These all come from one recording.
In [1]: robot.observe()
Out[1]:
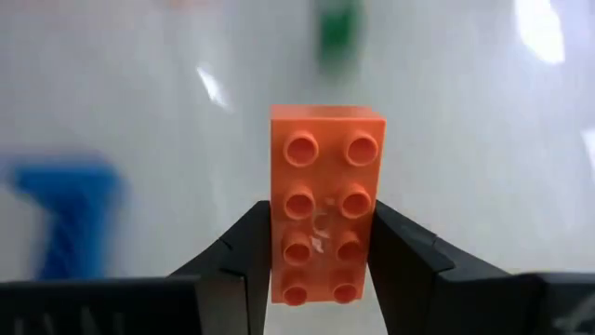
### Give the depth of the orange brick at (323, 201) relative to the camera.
9cm

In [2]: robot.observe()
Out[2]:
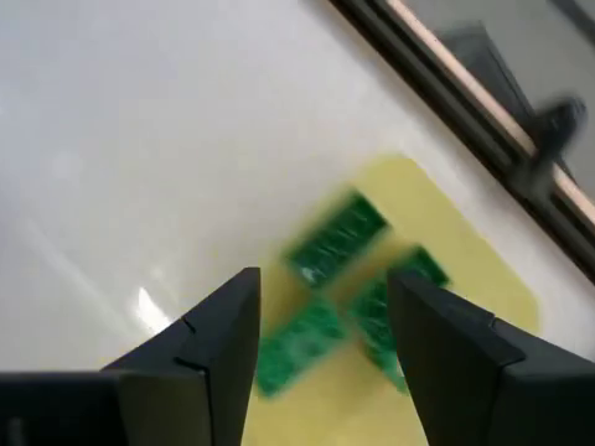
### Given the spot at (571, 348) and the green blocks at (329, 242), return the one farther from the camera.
The spot at (571, 348)

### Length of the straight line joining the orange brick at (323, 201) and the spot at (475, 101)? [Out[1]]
21cm

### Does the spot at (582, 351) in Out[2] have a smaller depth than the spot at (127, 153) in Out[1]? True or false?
False

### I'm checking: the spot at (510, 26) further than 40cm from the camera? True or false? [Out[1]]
False

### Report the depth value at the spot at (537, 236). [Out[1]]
20cm

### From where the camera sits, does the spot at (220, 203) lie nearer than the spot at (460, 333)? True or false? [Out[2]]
False

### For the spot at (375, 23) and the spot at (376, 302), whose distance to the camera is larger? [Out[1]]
The spot at (375, 23)

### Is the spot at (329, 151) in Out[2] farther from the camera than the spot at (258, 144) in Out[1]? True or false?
True

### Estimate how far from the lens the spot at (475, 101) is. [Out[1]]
24cm

